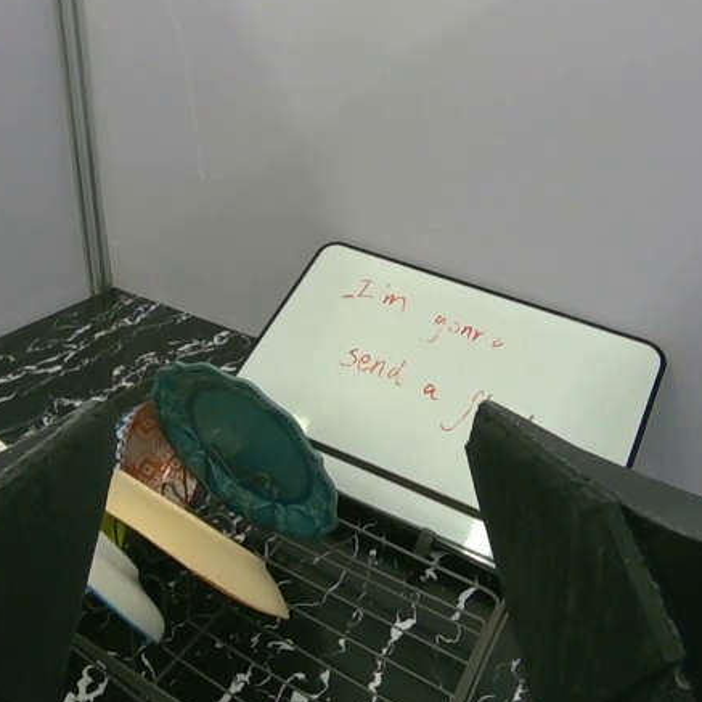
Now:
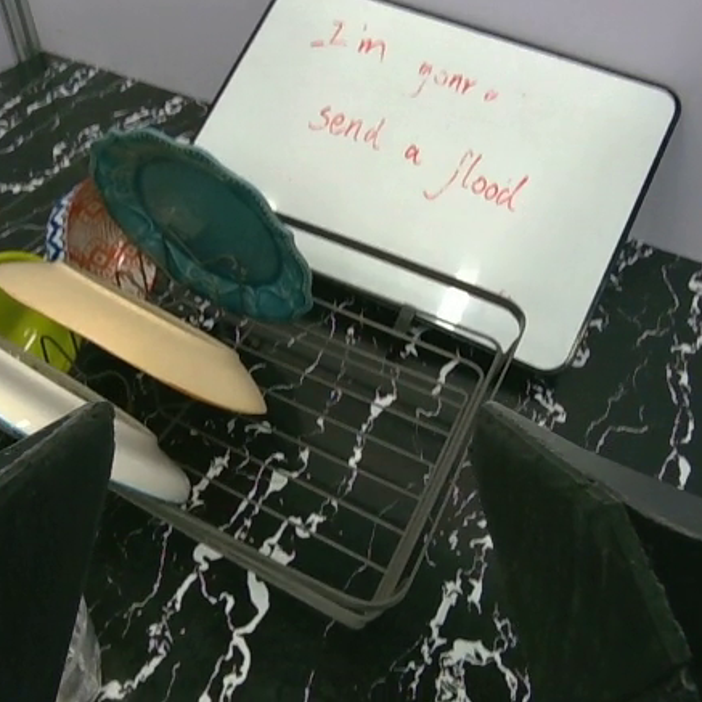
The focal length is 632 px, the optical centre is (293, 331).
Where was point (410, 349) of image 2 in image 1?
[430, 573]
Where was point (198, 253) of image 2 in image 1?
[236, 470]
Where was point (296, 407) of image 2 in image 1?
[319, 624]
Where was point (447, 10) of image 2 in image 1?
[458, 274]
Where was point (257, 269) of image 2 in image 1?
[289, 488]
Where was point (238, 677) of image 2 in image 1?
out of view
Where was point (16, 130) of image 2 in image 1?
[83, 352]
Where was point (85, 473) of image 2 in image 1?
on the gripper
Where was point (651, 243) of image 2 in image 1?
[661, 479]
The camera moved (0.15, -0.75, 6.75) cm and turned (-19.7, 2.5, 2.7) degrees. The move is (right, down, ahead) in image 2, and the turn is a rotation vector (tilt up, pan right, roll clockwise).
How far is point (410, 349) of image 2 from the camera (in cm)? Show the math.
In image 1: (430, 573)
Lens distortion: small
Corrected for the turn = (430, 573) rotated by (19.7, -2.5, -2.7) degrees = (399, 338)
Disparity in x = 399 - 410 = -11 px
Pixels from centre = 399 - 293 = 106 px
Depth = (focal length * move right - pixels from centre * move ahead) / disparity = (632 * 0.15 - 106 * 6.75) / (-11) = (94.8 - 715.5) / (-11) = -620.7 / (-11) = 56.4 cm
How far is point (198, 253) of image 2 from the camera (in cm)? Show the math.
In image 1: (236, 470)
Lens distortion: small
Corrected for the turn = (236, 470) rotated by (19.7, -2.5, -2.7) degrees = (210, 253)
Disparity in x = 210 - 198 = 12 px
Pixels from centre = 210 - 293 = -83 px
Depth = (focal length * move right - pixels from centre * move ahead) / disparity = (632 * 0.15 - (-83) * 6.75) / 12 = (94.8 - (-560.25)) / 12 = 655.05 / 12 = 54.6 cm
